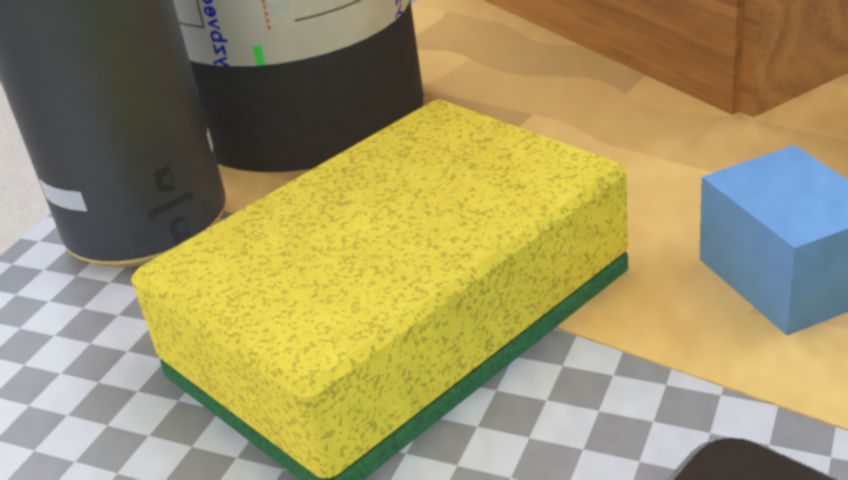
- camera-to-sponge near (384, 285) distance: 0.245 m
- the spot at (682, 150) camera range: 0.343 m
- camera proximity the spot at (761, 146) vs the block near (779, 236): the block near (779, 236)
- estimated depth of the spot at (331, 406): 0.225 m
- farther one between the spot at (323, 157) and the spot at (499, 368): the spot at (323, 157)
